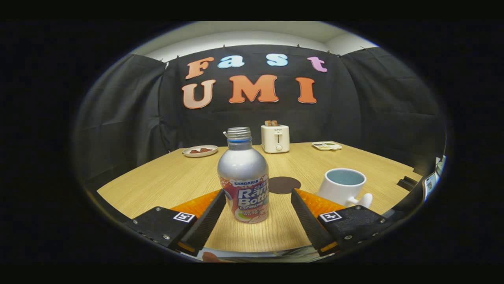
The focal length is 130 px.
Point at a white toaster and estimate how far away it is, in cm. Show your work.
Position in the image: (275, 137)
Edges: (261, 139), (289, 138)
Apparent span = √((289 − 261)² + (139 − 138)²) = 28 px
True span ≈ 13.6 cm
Depth = focal length × true span / apparent span = 130 × 13.6 / 28 = 63.1 cm
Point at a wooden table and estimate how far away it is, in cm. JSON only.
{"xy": [165, 177], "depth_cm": 35.0}
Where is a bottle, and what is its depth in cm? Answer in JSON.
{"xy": [244, 177], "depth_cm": 13.7}
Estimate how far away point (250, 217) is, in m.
0.161
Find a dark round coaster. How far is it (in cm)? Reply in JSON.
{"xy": [284, 184], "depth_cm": 29.7}
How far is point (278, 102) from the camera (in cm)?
81.2
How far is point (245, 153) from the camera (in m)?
0.145
